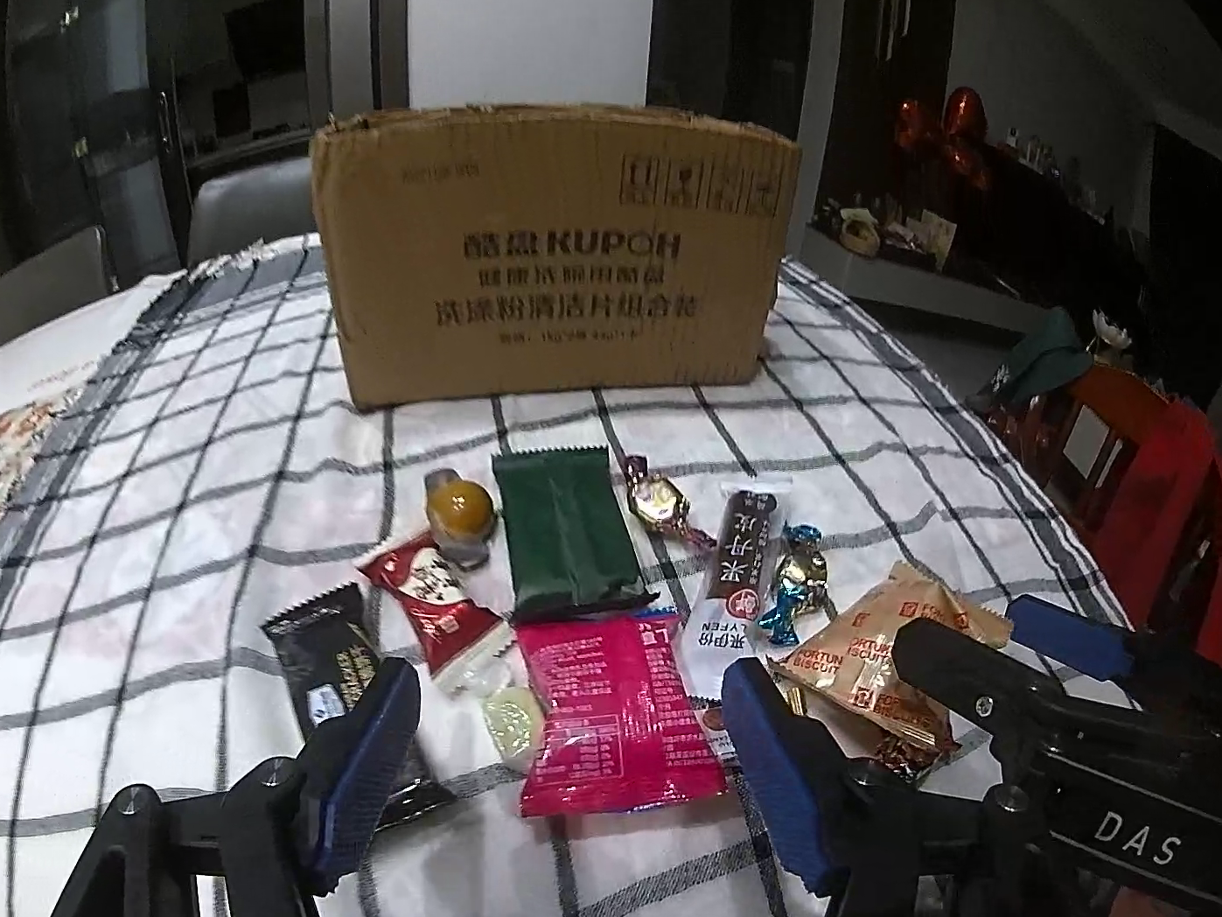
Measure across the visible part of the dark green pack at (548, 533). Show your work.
Physical span ≈ 4.7 cm
Edges: (506, 539), (625, 524)
Span in the image = √((625 - 506)² + (539 - 524)²) = 120 px
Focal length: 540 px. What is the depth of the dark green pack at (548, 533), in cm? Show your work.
Depth = focal length · physical span / span in the image = 540 · 4.7 / 120 = 21.1 cm
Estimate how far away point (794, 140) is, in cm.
198.7
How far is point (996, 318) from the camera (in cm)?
205.0
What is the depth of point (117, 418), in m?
0.282
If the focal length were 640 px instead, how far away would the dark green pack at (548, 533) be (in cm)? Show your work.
Depth = focal length · physical span / span in the image = 640 · 4.7 / 120 = 25.1 cm
